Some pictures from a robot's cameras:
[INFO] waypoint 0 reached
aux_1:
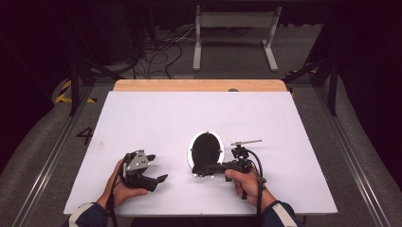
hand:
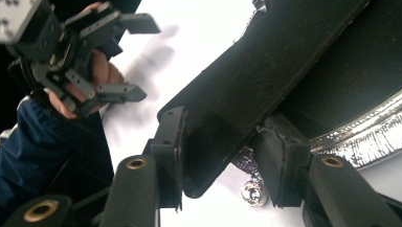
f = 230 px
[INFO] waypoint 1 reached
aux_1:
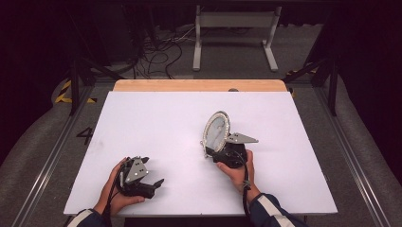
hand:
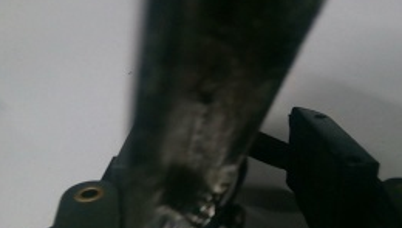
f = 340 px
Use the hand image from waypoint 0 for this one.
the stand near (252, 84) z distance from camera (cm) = 10
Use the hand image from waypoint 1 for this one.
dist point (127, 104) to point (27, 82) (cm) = 9
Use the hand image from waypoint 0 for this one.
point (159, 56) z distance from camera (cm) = 28
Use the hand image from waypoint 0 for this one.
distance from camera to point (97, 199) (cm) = 6
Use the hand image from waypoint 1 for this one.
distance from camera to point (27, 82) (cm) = 24
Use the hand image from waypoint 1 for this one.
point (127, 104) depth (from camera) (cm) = 20
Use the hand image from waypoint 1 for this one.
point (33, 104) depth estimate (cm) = 22
